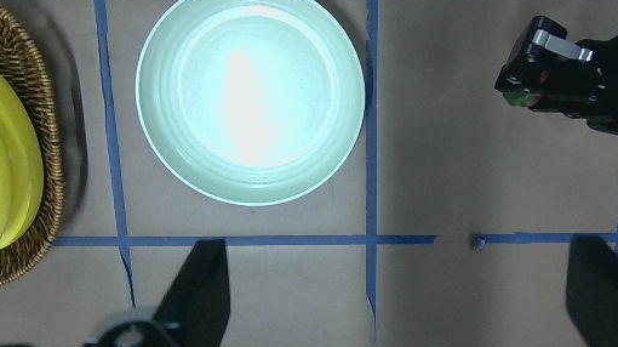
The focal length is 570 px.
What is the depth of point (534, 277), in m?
0.548
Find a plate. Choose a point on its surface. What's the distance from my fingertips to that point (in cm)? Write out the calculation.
Where the fingertips would meet: pixel (397, 253), depth ~ 15.9 cm
Plate: pixel (251, 86), depth ~ 49.9 cm
Forward = object depth - fingertip depth = 49.9 - 15.9 = 34.0 cm
Right of the fingertips ~ -10.4 cm
Down from the fingertips ~ -6.4 cm
Straight-line distance = sqrt(forward**2 + right**2 + down**2) = sqrt(34.0**2 + (-10.4)**2 + (-6.4)**2) = 36.1 cm
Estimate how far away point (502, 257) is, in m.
0.543
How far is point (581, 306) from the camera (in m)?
0.137
